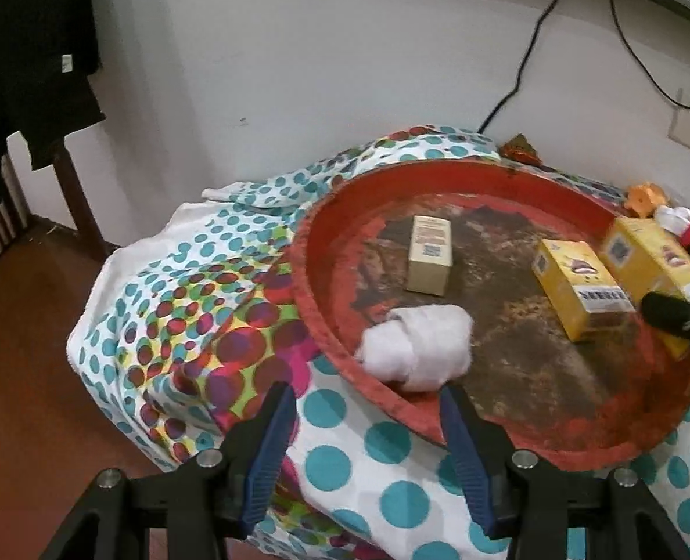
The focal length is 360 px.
How far back from the lens is the white sock near (419, 346), in millimetres?
175
how much farther is the point at (94, 150) compared to the point at (499, 301)
In millimetres, please.
665
How far does the camera sit from the point at (542, 28), in millimetres?
339
How far is the point at (160, 455) located from the point at (499, 301), in millimetres?
397
Hey, which is nearer the camera, the point at (160, 455) or the point at (586, 439)?
point at (586, 439)
Let me know the depth of the point at (628, 408). In millimetres, please.
167
